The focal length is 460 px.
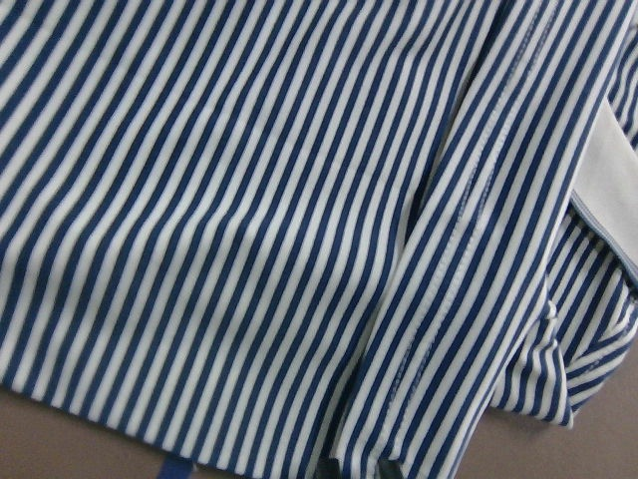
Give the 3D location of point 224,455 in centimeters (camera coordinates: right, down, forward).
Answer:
(-3.3, 7.5, 15.9)

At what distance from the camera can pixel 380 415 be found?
0.539 feet

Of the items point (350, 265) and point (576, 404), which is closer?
point (350, 265)

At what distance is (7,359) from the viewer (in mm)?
144

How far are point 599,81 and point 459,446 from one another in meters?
0.154

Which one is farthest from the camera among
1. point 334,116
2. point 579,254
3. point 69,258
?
point 579,254

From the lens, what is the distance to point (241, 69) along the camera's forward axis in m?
0.165

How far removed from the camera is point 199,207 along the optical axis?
157mm

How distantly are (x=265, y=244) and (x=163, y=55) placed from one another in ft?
0.244

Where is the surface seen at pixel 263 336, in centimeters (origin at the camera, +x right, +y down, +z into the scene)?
(-2.0, 3.4, 16.1)

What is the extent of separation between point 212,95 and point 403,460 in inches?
5.80

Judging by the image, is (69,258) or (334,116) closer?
(69,258)

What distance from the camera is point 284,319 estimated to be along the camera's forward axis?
0.161 meters

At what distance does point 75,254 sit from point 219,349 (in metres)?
0.056

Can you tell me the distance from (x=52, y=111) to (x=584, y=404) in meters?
0.229

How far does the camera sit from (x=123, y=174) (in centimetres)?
15.4

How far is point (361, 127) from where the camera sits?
0.568 feet

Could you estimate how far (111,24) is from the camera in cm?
15.5

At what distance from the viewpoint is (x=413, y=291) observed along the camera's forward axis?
16.5 cm

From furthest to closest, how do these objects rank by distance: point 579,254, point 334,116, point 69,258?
1. point 579,254
2. point 334,116
3. point 69,258

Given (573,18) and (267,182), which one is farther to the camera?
(573,18)

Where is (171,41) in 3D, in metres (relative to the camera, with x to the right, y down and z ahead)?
(-0.051, -0.068, 0.159)

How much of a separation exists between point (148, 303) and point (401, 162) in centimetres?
10.4
